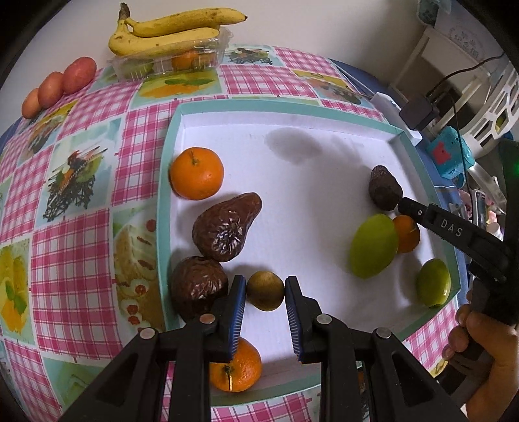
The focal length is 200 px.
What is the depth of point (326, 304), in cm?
13.8
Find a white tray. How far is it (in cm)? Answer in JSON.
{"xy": [324, 155], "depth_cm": 18.7}
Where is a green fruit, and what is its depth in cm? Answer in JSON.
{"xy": [373, 245], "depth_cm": 13.0}
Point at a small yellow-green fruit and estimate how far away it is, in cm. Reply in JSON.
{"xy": [265, 291], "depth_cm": 11.4}
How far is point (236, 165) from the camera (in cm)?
16.3
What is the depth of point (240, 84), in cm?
20.7
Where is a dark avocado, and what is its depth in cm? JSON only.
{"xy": [384, 192], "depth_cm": 15.8}
